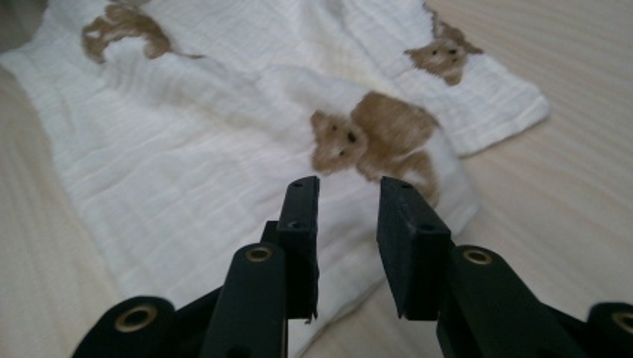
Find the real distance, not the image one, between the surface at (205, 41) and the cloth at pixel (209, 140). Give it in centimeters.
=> Roughly 8.5 centimeters
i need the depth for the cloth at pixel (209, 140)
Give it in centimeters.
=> Roughly 18.0 centimeters
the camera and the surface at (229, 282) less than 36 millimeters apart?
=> No
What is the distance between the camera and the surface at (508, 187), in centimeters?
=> Roughly 15.4 centimeters
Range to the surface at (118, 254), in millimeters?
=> Roughly 153 millimeters
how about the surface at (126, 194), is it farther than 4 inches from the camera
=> Yes
